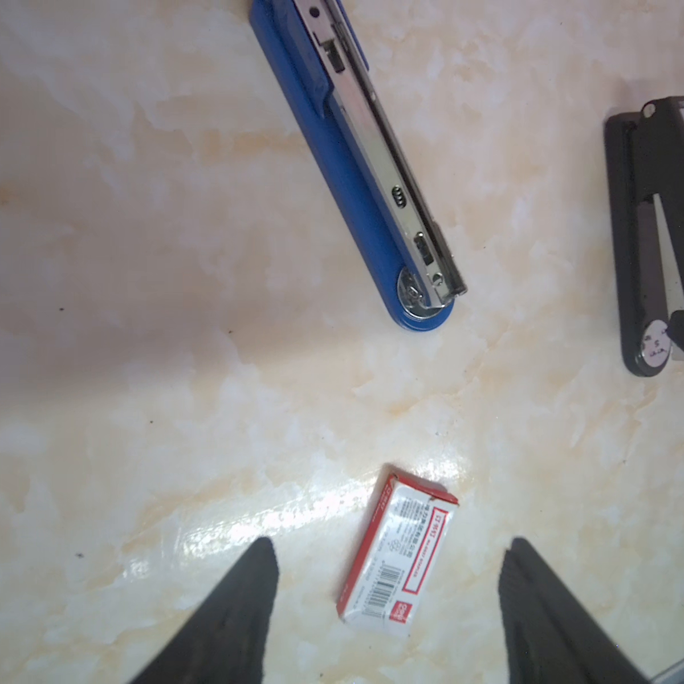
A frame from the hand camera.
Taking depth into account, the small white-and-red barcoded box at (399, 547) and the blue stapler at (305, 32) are 0.21 m apart.
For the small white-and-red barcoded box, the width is 0.04 m.
